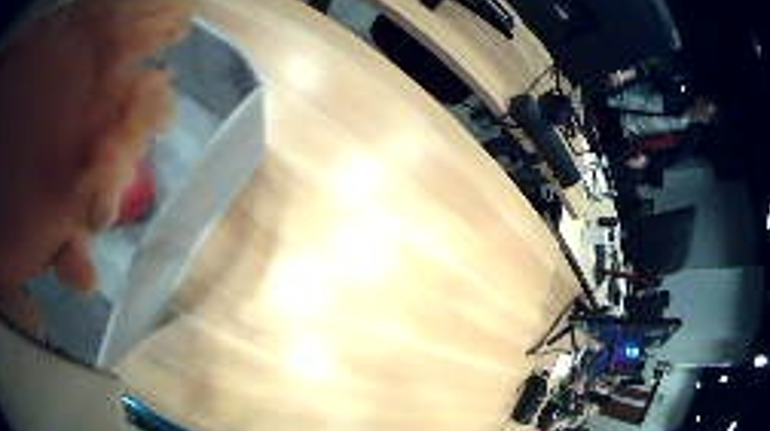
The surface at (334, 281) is 0 cm above the work surface.
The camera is 33 cm above the work surface.
